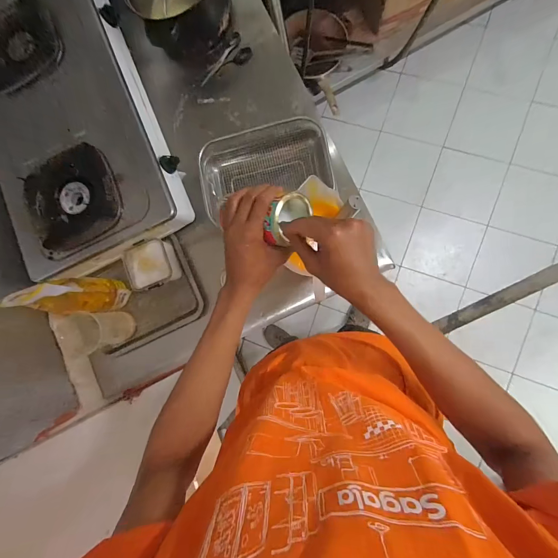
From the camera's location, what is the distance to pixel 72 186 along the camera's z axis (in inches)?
27.46

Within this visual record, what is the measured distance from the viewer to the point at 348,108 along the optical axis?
141.5cm

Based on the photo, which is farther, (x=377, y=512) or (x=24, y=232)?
(x=24, y=232)

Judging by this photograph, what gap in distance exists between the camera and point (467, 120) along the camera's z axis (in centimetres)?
141.1

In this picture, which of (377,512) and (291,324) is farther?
(291,324)

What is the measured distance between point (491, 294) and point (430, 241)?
13.64 inches

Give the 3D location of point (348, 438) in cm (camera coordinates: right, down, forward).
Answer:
(7.0, 15.9, 29.9)

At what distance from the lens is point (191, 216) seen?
714 mm

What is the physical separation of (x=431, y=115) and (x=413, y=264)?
2.404ft

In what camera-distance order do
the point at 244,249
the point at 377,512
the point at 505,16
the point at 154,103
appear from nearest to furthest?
the point at 377,512 < the point at 244,249 < the point at 154,103 < the point at 505,16

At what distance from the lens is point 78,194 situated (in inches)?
27.34

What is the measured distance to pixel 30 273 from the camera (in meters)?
0.689

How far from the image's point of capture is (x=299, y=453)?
11.36 inches

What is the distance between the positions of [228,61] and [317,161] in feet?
1.194

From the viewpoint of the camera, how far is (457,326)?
4.464 feet

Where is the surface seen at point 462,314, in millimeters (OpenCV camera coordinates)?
(830, 159, 1348)

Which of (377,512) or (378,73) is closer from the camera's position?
(377,512)

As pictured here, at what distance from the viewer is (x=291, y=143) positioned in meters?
0.708

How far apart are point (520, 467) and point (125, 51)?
1108mm

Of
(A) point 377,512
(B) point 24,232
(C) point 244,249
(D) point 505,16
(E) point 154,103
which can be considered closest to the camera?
(A) point 377,512

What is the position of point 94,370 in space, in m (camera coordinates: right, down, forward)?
(-0.458, 0.227, 0.741)

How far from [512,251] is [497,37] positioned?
0.961 meters

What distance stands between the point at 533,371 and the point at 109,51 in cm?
188.0
